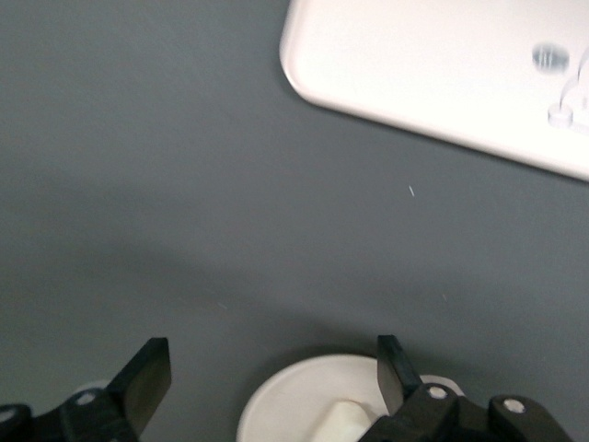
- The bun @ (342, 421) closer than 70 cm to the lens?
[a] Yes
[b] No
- a
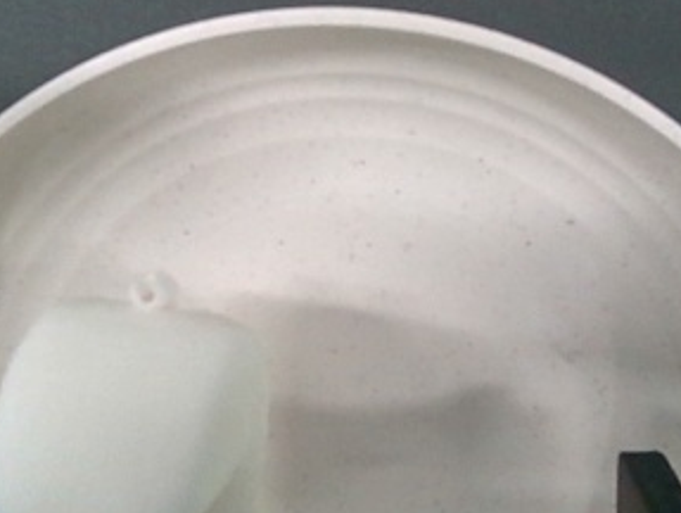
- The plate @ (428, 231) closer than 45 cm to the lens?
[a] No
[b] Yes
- b
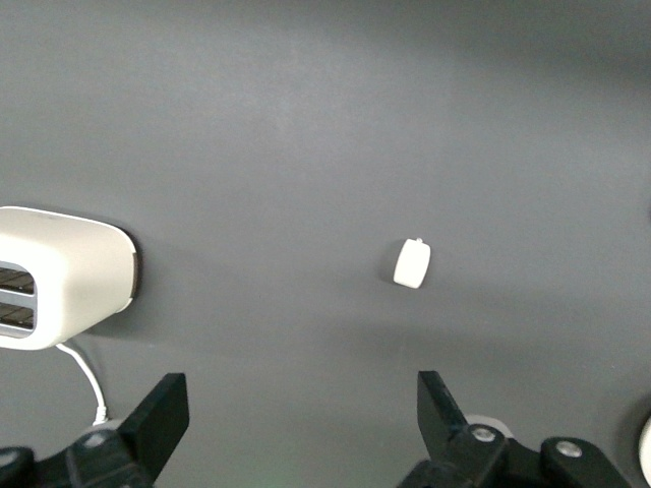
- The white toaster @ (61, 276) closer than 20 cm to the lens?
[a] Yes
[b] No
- b
